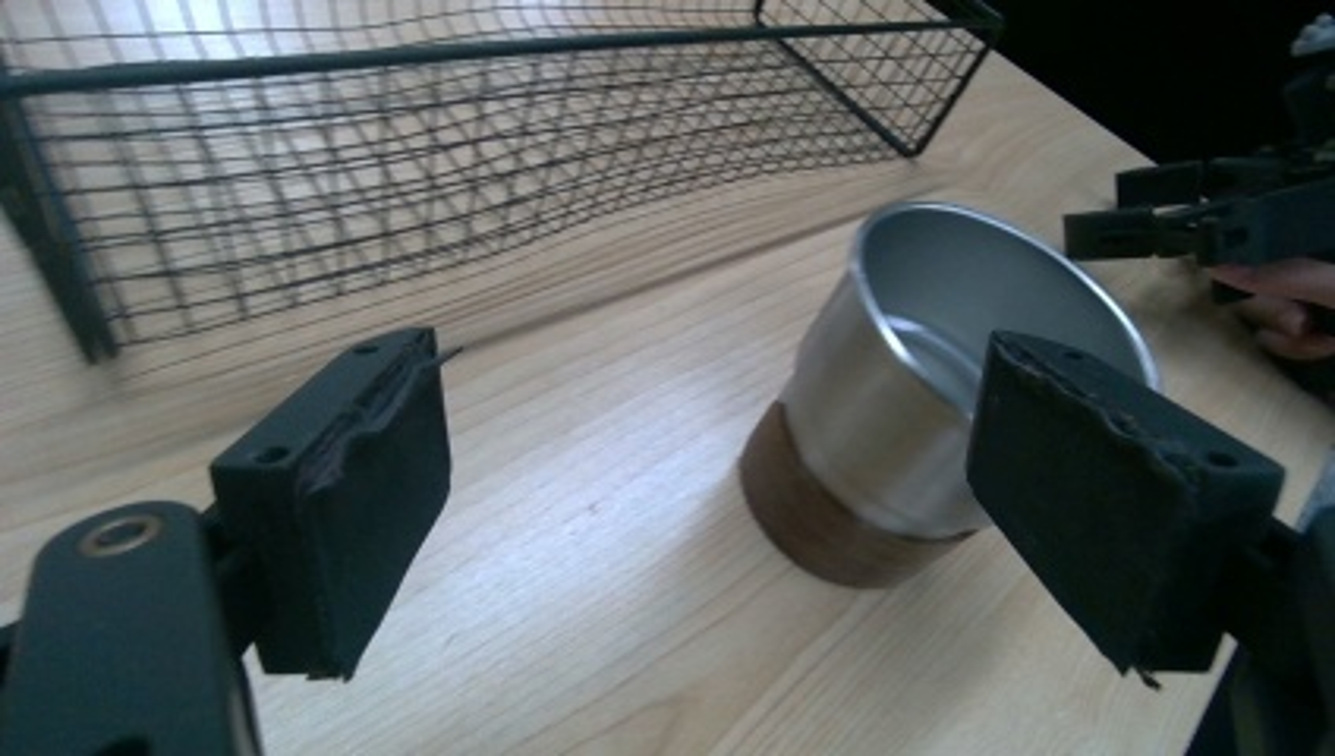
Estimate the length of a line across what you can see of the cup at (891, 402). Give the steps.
Real size ≈ 10.9 cm
Edge pixels: (756, 515), (1063, 260)
Size in pixels = sqrt((1063 - 756)^2 + (515 - 260)^2) = 399 px
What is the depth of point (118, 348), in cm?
17.2
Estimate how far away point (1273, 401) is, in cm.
32.7
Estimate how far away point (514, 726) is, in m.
0.154
